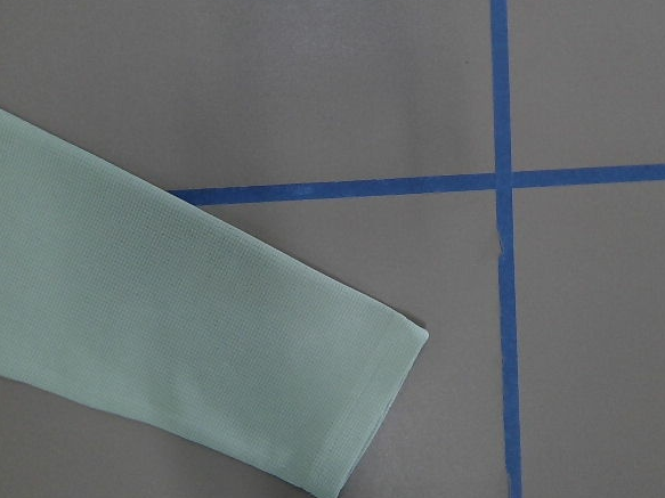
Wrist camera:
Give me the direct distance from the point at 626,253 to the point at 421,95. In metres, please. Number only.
0.159
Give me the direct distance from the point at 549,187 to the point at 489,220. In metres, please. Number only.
0.041
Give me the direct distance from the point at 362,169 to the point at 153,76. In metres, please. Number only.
0.136
